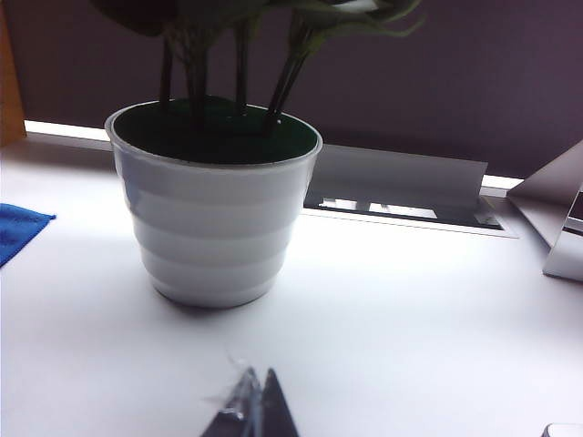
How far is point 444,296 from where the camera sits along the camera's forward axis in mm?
392

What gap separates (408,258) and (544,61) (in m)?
0.336

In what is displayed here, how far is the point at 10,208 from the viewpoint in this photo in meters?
0.432

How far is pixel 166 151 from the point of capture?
1.038 ft

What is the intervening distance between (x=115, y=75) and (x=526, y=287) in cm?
58.4

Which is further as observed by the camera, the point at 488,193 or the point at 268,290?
the point at 488,193

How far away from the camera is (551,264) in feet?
1.451

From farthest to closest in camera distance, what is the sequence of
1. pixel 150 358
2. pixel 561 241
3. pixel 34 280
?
pixel 561 241, pixel 34 280, pixel 150 358

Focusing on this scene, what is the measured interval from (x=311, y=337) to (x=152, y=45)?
457 mm

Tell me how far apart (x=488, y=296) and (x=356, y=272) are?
5.05 inches

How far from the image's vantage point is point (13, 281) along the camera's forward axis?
34.4 cm

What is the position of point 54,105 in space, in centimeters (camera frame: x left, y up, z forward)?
(36.0, 16.8, 61.0)

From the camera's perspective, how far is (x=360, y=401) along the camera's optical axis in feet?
0.915

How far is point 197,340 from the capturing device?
310 millimetres

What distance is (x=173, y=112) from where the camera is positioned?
0.339 m

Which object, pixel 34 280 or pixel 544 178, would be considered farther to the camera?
pixel 544 178

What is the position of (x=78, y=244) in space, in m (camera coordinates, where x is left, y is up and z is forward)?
(0.212, -0.024, 0.401)
